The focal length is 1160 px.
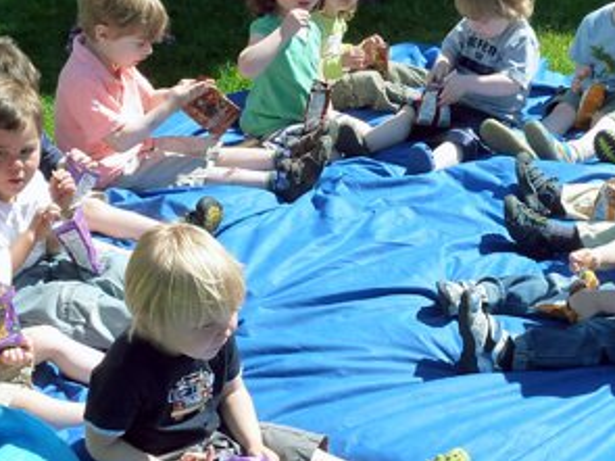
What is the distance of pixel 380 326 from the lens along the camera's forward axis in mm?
4623

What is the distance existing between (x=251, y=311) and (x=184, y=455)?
133cm

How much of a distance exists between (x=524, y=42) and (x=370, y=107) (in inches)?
40.0

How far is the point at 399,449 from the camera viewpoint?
392 centimetres

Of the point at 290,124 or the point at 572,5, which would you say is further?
the point at 572,5

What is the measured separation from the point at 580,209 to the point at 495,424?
72.1 inches

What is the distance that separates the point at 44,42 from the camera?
8198 mm

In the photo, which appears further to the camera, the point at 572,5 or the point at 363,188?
the point at 572,5

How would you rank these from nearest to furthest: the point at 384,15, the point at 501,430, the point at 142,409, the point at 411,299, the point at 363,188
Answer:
the point at 142,409 < the point at 501,430 < the point at 411,299 < the point at 363,188 < the point at 384,15

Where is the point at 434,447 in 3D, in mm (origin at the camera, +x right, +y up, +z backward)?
(426, -729, -3930)

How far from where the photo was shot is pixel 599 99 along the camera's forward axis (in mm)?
6622

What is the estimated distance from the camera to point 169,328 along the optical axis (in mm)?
3227

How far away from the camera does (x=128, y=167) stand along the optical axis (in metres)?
5.72

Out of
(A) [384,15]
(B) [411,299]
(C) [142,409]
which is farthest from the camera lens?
(A) [384,15]

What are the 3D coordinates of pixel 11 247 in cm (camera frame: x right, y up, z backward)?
(-118, -7, -455)

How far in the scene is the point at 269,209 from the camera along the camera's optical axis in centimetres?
562

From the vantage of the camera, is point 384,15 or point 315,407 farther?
point 384,15

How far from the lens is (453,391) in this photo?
424cm

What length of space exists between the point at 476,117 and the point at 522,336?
2.32m

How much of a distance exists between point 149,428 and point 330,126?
2.96 meters

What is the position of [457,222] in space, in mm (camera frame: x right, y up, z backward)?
(698, 38, -5502)

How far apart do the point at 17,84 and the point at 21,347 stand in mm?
1121

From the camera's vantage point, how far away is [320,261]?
203 inches
